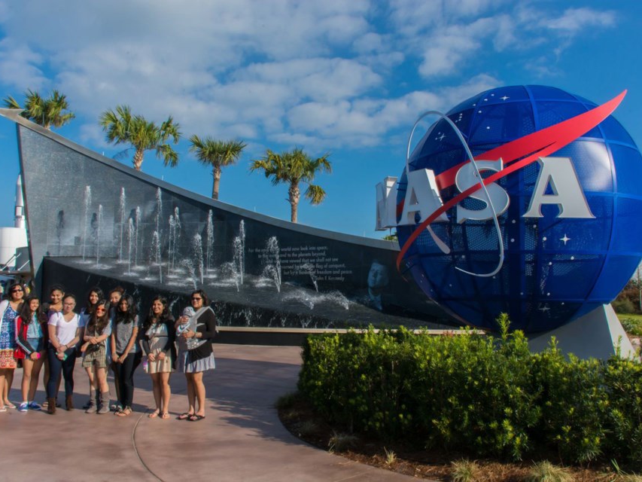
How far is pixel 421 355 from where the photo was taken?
527cm

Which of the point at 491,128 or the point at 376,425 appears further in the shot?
the point at 491,128

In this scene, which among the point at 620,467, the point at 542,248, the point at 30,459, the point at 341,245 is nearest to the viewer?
the point at 620,467

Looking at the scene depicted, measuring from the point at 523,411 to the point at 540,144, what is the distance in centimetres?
343

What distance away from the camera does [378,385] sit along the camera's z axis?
5.63 m

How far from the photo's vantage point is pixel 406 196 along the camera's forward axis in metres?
7.63

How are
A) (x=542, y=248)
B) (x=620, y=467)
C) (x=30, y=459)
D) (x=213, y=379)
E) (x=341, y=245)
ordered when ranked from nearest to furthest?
1. (x=620, y=467)
2. (x=30, y=459)
3. (x=542, y=248)
4. (x=213, y=379)
5. (x=341, y=245)

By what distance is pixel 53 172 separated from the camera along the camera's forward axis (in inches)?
786

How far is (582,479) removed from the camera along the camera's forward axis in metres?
4.37

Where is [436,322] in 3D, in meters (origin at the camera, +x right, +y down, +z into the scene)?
(3.41, 2.40, 15.77)

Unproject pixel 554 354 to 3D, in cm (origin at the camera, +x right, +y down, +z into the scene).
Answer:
(218, 106, 499)

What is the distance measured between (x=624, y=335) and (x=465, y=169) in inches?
149

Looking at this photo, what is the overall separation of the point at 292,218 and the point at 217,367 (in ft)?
60.9

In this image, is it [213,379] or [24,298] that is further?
[213,379]

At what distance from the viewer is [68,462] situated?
205 inches

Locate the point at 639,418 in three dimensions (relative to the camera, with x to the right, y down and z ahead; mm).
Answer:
(2623, 1460, 4395)

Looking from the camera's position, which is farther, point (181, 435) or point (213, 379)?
point (213, 379)

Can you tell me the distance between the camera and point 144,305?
59.4 ft

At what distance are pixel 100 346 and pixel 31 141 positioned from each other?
51.5 feet

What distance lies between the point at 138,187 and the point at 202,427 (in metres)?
14.7

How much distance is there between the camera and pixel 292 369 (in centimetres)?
1133

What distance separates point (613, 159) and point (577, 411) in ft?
12.1

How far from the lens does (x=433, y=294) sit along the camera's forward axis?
7.78 m
